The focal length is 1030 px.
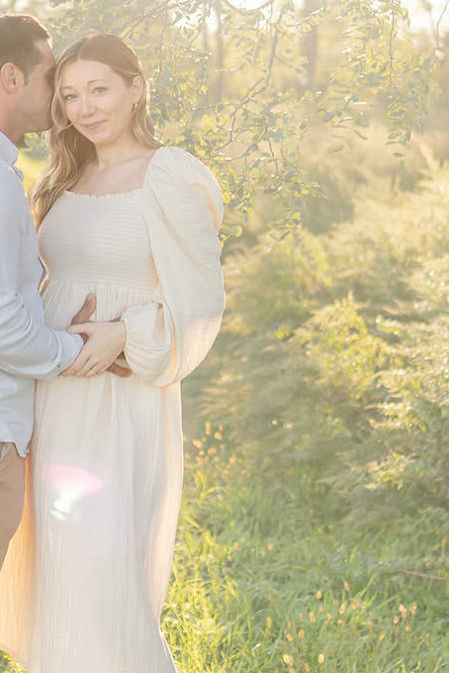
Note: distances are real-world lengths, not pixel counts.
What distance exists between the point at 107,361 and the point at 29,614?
89 centimetres

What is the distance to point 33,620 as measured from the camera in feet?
11.0

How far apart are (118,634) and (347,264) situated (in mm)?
4358

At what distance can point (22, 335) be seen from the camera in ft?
9.03

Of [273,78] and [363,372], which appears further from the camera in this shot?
[363,372]

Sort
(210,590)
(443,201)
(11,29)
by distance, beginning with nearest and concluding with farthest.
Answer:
(11,29) < (210,590) < (443,201)

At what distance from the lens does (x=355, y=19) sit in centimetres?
359

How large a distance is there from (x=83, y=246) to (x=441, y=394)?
6.85 ft

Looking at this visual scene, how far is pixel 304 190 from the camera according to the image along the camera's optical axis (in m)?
3.61

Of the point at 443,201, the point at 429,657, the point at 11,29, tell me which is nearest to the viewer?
the point at 11,29

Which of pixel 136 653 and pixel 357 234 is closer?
pixel 136 653

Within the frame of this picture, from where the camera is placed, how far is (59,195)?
3.30 metres

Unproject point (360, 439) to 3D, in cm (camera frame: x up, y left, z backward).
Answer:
(-54, -73, -583)

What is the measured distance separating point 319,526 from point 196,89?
2577 millimetres

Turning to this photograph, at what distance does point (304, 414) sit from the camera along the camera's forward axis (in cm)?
596

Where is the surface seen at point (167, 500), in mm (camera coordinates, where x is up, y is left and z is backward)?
(-497, 180, -3302)

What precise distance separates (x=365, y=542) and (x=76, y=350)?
8.52 ft

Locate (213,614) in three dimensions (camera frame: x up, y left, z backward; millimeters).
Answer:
(-1149, 56, -4583)

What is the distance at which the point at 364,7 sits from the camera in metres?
3.58

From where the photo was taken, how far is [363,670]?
4.04 m

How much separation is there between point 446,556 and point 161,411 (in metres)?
1.89

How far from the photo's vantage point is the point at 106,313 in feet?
10.4

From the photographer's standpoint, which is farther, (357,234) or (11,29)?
(357,234)
